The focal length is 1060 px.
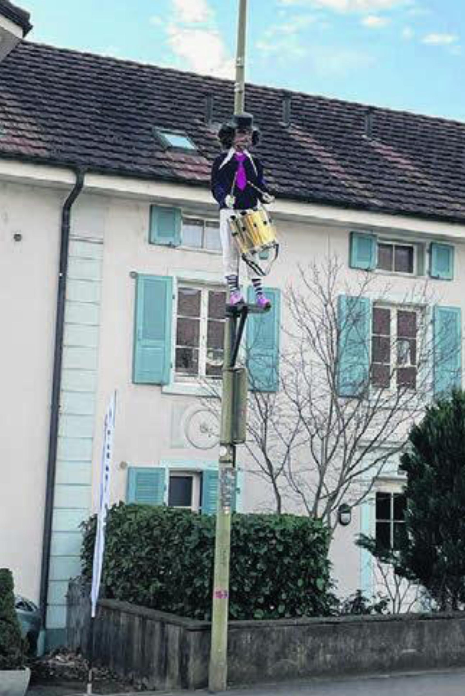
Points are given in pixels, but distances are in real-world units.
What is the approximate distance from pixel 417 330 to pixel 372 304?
817 mm

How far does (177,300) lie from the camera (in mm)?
15414

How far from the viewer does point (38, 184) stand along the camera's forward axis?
14633 mm

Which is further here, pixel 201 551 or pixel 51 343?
pixel 51 343

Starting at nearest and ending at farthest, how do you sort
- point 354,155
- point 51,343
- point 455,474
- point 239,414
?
1. point 239,414
2. point 455,474
3. point 51,343
4. point 354,155

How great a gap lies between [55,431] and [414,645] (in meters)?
5.75

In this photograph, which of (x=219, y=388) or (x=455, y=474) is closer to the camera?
(x=455, y=474)

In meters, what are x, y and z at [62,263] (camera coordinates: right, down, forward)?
(-2.36, -1.17, 14.74)

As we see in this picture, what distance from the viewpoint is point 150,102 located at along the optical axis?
57.8ft

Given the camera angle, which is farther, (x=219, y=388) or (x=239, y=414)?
(x=219, y=388)

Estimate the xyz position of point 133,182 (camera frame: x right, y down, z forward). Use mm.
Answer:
(-1387, -2320, 14836)

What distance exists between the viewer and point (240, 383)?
1005cm

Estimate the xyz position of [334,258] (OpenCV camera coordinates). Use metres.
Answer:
(1.57, -1.38, 16.23)

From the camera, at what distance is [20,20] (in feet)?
40.8

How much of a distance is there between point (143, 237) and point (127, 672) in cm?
650

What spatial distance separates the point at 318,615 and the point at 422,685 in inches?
51.3

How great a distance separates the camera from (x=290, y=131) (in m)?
18.3

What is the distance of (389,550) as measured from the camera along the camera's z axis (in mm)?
12961

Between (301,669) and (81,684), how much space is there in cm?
245

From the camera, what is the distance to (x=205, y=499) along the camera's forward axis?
15.2 m

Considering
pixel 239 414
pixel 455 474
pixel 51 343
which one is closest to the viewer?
pixel 239 414

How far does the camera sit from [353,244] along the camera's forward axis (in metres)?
16.4

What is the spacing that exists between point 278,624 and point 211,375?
565cm
